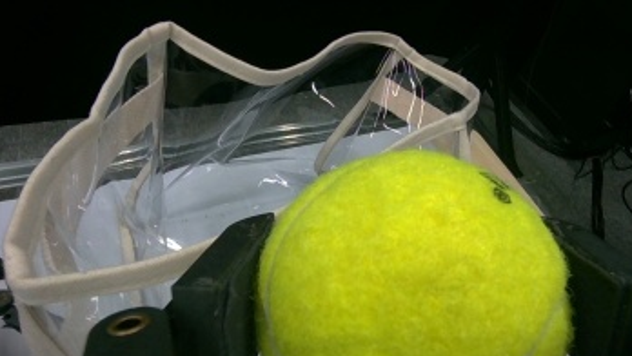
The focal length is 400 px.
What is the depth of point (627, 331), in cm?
6.9
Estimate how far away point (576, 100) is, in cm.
143.2
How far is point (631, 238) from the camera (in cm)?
133.5
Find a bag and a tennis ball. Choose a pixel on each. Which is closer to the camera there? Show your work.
Bag: at (137, 191), depth ≈ 33.8 cm
Tennis ball: at (414, 309), depth ≈ 6.5 cm
Compare the depths: 6.5 < 33.8
Answer: tennis ball
